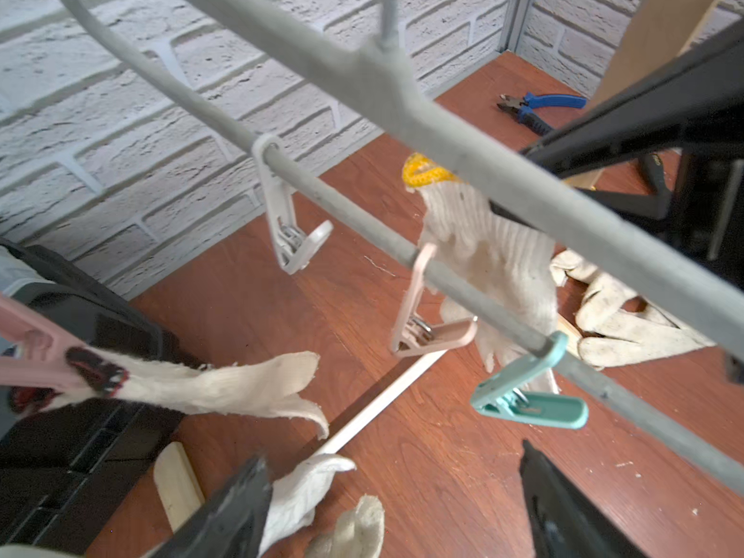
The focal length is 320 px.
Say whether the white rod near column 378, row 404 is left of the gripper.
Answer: yes
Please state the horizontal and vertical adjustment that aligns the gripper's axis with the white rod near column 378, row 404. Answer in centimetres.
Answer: 2.2 centimetres to the left, then 18.4 centimetres down
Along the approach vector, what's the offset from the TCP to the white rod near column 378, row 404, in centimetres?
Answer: 19.6 centimetres
